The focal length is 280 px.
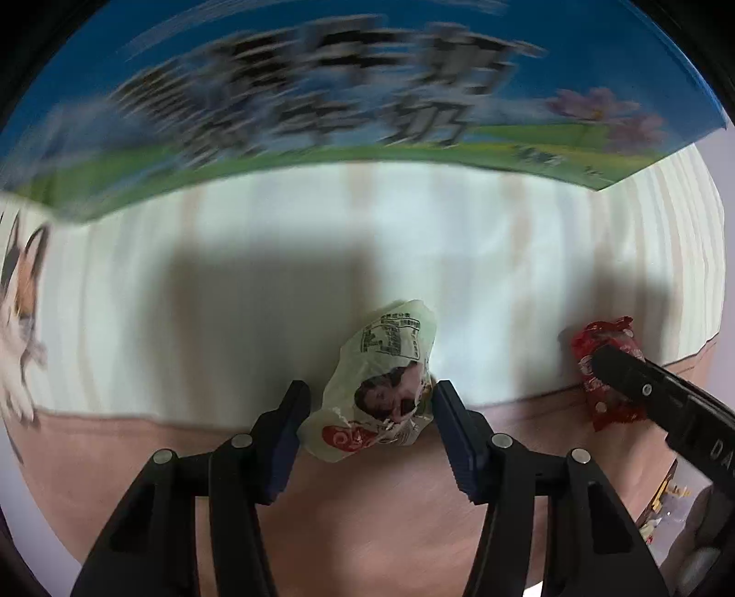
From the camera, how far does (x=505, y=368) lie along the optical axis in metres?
0.143

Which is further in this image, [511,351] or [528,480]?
[511,351]

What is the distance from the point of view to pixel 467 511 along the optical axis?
133 mm

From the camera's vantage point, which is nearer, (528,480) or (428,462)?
(528,480)

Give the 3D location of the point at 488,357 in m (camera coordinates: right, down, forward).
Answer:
(0.066, 0.023, 0.142)

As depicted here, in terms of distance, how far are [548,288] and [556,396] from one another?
70 mm

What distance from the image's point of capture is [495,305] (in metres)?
0.141

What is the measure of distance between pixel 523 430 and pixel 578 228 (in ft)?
0.451

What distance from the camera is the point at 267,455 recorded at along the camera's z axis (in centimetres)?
7.2

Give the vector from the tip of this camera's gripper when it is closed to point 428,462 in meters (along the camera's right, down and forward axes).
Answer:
(0.033, 0.044, 0.002)

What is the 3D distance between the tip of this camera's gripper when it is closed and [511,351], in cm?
8.4

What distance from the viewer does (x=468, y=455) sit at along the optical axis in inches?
2.93

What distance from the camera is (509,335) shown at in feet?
0.467

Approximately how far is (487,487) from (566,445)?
0.124m

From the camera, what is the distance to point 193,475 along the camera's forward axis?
0.203ft

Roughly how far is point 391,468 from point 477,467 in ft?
0.235

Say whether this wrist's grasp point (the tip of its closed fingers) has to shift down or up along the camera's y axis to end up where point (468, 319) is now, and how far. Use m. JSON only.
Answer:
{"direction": "up", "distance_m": 0.032}

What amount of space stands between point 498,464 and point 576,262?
5.85 inches

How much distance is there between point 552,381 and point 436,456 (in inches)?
3.47

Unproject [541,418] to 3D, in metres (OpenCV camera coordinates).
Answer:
(0.108, 0.064, 0.141)

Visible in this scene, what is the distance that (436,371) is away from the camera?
0.462ft

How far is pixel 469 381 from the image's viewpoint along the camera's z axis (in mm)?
142

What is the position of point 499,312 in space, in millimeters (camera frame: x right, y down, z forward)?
(72, -1, 141)
